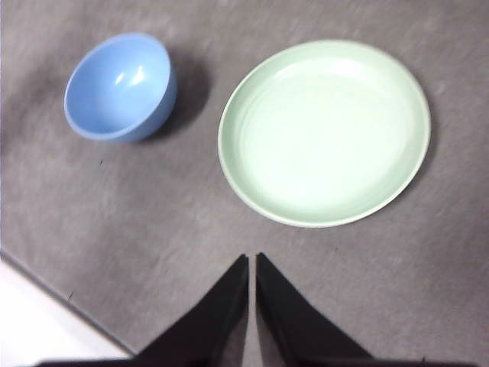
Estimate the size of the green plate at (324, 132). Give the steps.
Real size ≈ 20.3 cm
Opposite edges: (218, 133), (430, 133)
Size in the image = 430 − 218 = 212 px
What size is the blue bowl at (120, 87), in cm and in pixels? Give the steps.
Real size ≈ 12.9 cm
Opposite edges: (66, 87), (176, 87)
Size in the image = 176 − 66 = 110 px
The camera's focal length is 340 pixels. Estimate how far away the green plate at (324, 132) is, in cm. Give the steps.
Distance from the camera = focal length × real size ÷ size in the image = 340 × 20.3 ÷ 212 = 32.6 cm
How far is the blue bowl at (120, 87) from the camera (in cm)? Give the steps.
Distance from the camera = focal length × real size ÷ size in the image = 340 × 12.9 ÷ 110 = 39.9 cm
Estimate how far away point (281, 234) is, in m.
0.337
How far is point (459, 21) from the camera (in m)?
0.359
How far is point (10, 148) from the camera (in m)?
0.479
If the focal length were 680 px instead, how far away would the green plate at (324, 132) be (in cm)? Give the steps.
Distance from the camera = focal length × real size ÷ size in the image = 680 × 20.3 ÷ 212 = 65.1 cm
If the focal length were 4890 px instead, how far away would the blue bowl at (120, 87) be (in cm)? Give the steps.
Distance from the camera = focal length × real size ÷ size in the image = 4890 × 12.9 ÷ 110 = 573.5 cm
